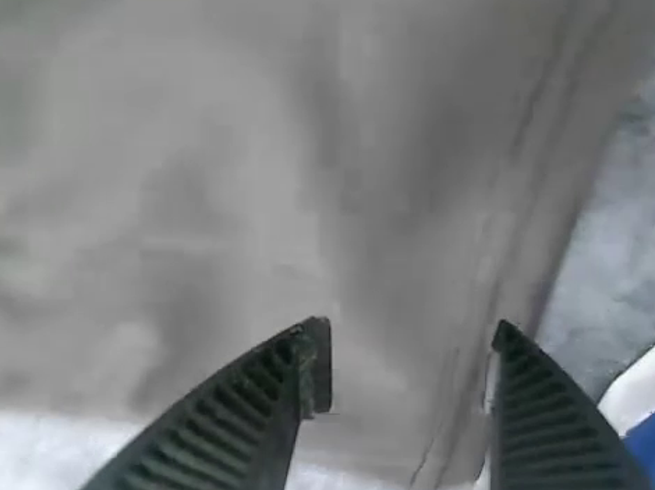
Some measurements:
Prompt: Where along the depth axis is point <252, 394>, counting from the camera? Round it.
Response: Approximately 11 centimetres.

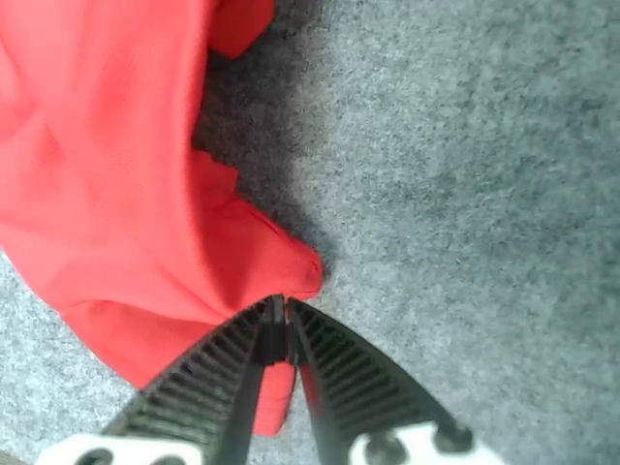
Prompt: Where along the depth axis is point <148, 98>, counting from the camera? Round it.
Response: Approximately 13 centimetres.

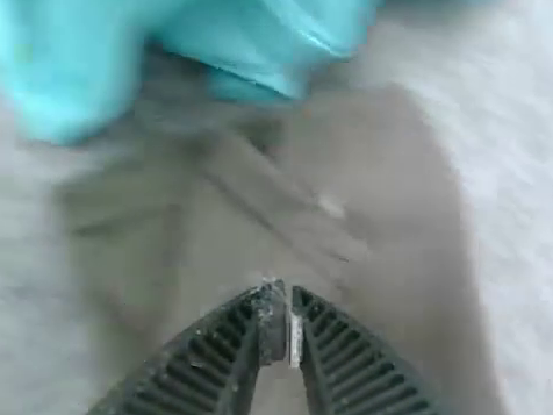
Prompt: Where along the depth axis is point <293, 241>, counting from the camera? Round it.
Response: Approximately 22 centimetres.

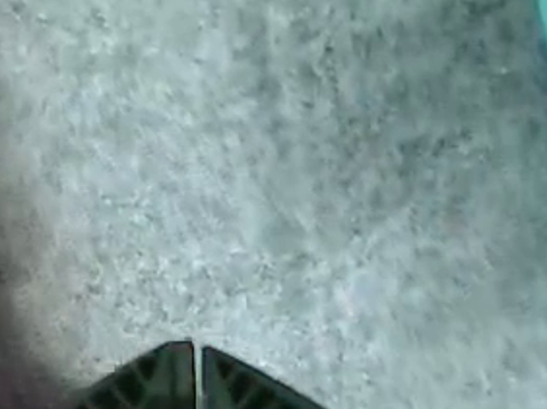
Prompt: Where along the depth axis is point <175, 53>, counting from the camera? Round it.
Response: Approximately 18 centimetres.

